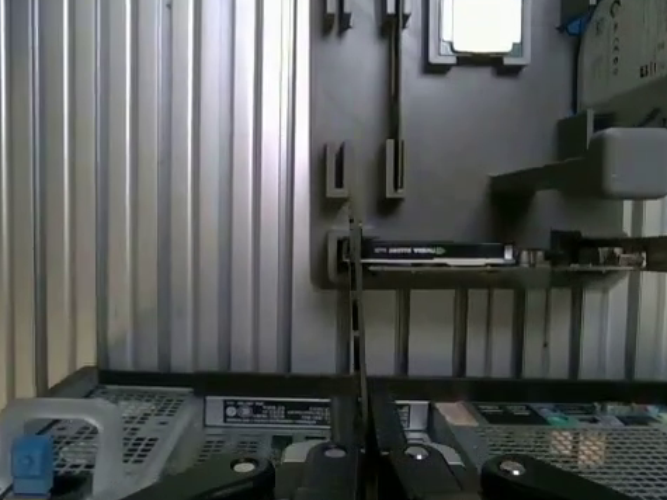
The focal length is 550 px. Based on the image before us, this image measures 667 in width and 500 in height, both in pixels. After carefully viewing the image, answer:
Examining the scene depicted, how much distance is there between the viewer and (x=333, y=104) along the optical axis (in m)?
0.354

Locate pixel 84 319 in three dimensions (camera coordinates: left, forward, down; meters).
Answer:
(0.164, 0.358, 0.046)

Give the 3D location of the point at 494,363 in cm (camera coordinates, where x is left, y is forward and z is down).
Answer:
(-11.1, 38.1, 7.8)

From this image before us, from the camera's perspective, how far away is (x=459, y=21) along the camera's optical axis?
34.3 cm

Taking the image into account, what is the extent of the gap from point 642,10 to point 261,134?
22.5 centimetres

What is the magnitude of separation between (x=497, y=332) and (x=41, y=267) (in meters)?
0.308

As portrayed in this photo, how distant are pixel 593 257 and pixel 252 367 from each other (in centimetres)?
21.9

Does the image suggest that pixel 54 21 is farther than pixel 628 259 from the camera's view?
Yes

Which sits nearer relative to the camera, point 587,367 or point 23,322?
point 23,322

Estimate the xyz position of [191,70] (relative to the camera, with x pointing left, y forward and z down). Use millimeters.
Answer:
(92, 356, -116)

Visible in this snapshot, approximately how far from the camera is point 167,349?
363mm

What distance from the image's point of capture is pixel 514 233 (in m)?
0.366

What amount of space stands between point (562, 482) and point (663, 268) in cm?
22.1

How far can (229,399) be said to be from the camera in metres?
0.352

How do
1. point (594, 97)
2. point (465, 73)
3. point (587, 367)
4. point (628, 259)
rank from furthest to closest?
point (587, 367), point (465, 73), point (594, 97), point (628, 259)

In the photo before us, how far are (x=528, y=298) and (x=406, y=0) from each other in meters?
0.209

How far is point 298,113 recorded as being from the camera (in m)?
0.359

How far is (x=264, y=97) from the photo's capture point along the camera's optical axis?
0.359 metres

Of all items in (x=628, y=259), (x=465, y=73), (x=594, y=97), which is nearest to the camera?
(x=628, y=259)

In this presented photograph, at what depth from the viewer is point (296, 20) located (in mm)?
358

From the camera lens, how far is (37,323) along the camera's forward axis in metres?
0.356

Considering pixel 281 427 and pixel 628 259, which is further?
pixel 281 427

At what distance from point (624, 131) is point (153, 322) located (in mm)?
289
